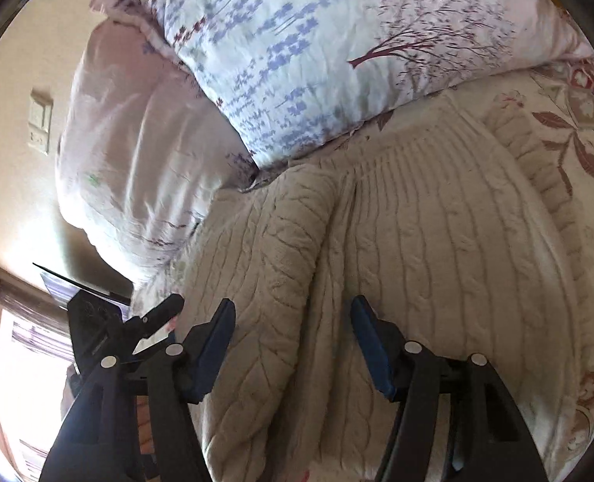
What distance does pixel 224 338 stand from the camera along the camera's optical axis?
98 millimetres

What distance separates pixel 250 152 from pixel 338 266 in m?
0.182

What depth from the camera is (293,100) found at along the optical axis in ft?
0.566

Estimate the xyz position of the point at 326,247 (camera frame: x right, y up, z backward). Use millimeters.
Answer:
(17, -4, -141)

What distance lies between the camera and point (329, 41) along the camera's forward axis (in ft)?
0.409

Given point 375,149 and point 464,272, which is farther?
point 375,149

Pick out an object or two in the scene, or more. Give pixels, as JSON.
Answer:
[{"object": "flowered bedspread", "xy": [565, 125]}, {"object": "switch plate", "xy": [39, 121]}, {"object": "cream cable-knit sweater", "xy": [429, 241]}]

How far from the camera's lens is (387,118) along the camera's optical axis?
182 millimetres

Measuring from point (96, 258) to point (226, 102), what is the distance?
0.952 m

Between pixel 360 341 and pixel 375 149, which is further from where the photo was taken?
pixel 375 149

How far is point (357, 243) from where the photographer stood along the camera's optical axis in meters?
0.141

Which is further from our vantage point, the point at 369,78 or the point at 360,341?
the point at 369,78

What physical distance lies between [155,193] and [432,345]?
339mm

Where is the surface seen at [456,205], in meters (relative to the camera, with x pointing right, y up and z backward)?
(0.085, 0.019, -0.106)

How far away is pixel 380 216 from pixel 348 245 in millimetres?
27

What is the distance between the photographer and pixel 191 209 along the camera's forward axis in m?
0.313

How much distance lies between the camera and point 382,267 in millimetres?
122

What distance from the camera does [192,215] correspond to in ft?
1.061
